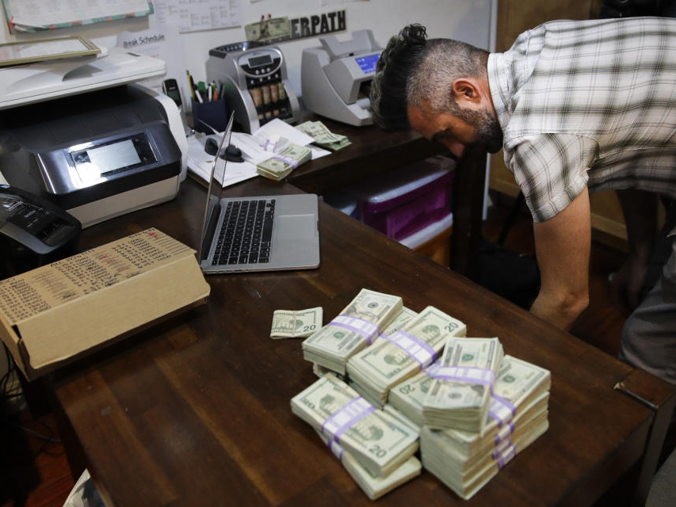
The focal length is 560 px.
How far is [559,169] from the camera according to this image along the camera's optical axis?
1.07m

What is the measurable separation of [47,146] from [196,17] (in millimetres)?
866

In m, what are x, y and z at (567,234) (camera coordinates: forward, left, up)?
(1.12, -0.46, 0.04)

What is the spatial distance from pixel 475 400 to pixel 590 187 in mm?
971

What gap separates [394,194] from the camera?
2.05 metres

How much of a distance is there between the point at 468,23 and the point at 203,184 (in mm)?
1776

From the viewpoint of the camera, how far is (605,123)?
1.10 metres

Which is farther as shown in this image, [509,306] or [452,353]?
[509,306]

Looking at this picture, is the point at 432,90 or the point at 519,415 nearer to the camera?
the point at 519,415

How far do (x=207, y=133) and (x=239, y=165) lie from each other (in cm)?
28

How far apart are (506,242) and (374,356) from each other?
2181 mm

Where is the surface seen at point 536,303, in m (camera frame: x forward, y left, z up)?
(1.27, -0.45, -0.12)

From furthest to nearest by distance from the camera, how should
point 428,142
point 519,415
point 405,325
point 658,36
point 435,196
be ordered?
point 435,196 > point 428,142 > point 658,36 > point 405,325 > point 519,415

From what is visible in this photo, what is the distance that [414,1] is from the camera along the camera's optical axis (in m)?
2.46

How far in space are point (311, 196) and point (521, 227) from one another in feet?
6.00

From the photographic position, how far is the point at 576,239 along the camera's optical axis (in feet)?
3.70

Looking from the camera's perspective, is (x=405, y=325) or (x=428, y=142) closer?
(x=405, y=325)

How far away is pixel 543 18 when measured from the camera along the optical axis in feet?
8.02

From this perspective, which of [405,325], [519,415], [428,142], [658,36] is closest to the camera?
[519,415]

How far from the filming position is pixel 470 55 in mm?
1237

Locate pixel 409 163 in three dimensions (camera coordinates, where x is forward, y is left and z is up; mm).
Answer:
(1882, -241, 303)

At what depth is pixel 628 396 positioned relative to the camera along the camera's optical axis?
0.81m

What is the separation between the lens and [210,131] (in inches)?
72.5
